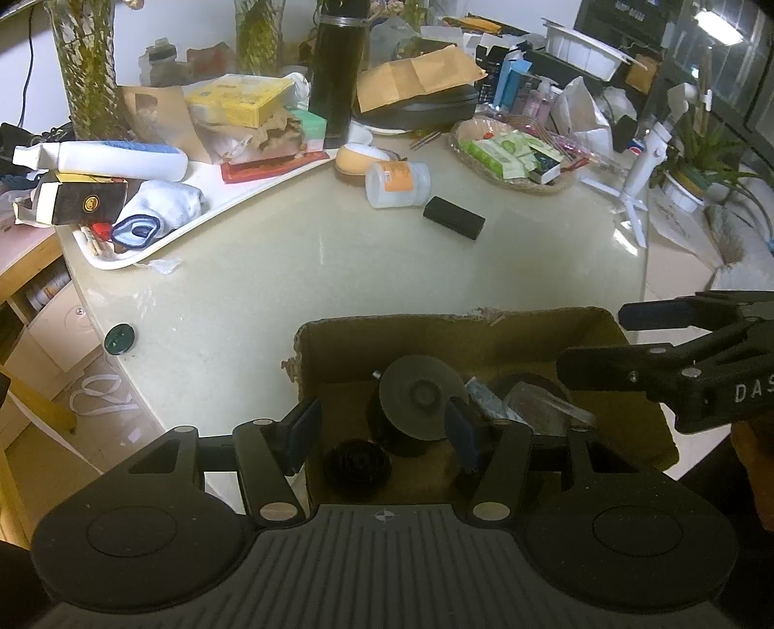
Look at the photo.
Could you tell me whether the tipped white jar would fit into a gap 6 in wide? Yes.
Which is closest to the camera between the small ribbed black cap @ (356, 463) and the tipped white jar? The small ribbed black cap.
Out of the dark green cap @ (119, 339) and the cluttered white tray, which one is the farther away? The cluttered white tray.
